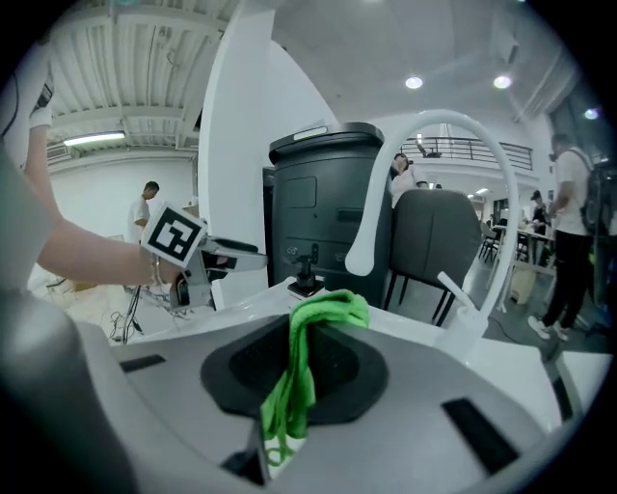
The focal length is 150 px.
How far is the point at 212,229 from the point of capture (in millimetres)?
486

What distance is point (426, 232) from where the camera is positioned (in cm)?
50.2

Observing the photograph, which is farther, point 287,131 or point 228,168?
point 287,131

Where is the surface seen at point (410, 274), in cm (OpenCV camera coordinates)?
(54.4, 14.1, 62.3)

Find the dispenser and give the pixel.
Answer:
(307, 271)

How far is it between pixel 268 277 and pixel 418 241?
761mm

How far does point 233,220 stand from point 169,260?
42.9 centimetres

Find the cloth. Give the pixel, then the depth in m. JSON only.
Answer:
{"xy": [327, 311], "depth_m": 0.091}

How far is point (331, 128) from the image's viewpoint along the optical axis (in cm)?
40.4

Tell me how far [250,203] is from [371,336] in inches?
24.31

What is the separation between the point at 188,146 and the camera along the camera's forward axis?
2328 mm

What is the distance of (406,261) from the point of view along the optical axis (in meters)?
0.617

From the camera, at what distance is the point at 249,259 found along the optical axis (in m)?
0.237

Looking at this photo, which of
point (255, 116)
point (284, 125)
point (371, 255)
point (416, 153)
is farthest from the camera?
point (416, 153)

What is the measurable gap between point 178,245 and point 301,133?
1.743ft

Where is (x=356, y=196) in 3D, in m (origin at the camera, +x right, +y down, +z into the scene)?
(0.194, -0.177, 0.481)

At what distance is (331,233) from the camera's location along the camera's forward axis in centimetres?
54.5

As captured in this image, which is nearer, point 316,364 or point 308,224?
point 316,364

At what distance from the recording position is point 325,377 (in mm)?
74
